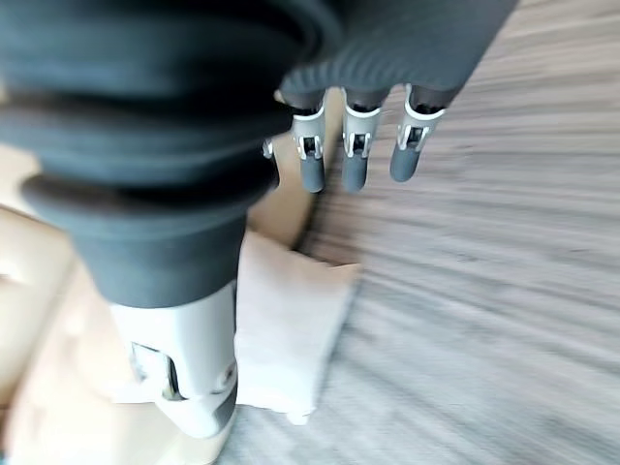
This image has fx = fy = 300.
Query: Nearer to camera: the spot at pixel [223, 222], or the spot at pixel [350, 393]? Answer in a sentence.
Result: Weighing the spot at pixel [223, 222] against the spot at pixel [350, 393] for camera distance, the nearer is the spot at pixel [223, 222].
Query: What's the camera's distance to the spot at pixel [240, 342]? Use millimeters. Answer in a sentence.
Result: The spot at pixel [240, 342] is at a depth of 584 mm.
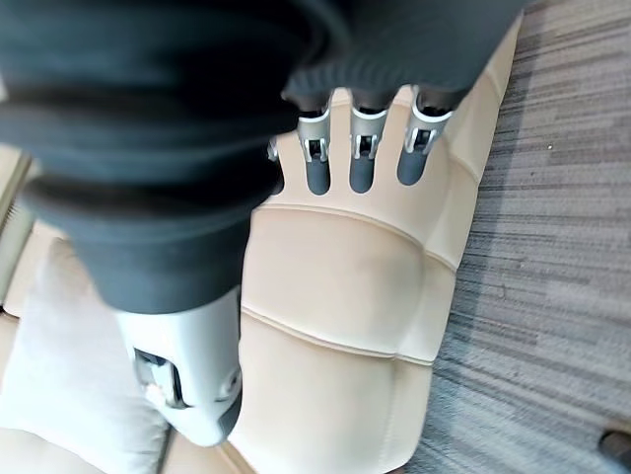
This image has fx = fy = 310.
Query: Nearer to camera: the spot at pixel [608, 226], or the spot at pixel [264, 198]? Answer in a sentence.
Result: Weighing the spot at pixel [608, 226] against the spot at pixel [264, 198] for camera distance, the nearer is the spot at pixel [264, 198].
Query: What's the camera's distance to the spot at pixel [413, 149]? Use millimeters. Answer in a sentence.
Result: The spot at pixel [413, 149] is at a depth of 150 mm.
